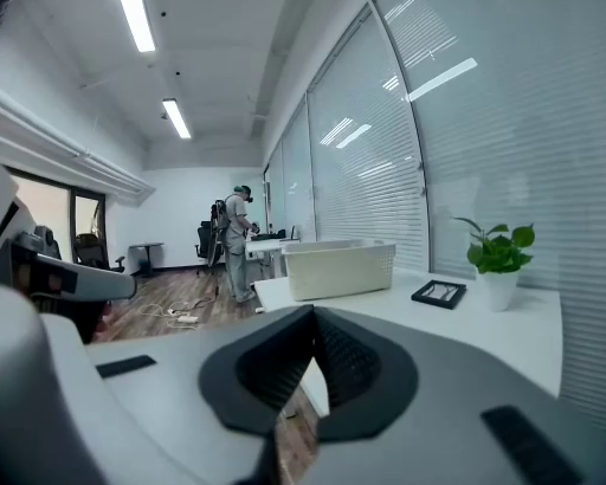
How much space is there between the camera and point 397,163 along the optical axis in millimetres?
723

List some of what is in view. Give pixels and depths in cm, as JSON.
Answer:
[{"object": "basket", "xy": [339, 267], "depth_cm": 50.6}]

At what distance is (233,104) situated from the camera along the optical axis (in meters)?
2.879

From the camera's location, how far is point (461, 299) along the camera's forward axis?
361 millimetres

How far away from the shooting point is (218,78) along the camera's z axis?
208.6cm

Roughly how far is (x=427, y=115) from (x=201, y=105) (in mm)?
3974

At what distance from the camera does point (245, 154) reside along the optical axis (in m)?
4.290

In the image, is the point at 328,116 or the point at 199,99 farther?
the point at 199,99

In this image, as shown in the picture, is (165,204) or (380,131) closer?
(380,131)

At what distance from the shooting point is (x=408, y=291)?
48.8cm

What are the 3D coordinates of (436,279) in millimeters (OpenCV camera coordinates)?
(463, 144, 533)

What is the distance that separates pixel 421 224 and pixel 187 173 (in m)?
4.937

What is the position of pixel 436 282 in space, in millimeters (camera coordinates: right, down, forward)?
(428, 141, 492)

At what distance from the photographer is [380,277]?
1.727ft

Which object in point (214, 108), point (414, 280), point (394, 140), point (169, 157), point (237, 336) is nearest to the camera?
point (237, 336)

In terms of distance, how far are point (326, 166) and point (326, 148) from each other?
0.154m

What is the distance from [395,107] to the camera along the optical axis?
2.121 ft

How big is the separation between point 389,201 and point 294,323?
0.869 meters
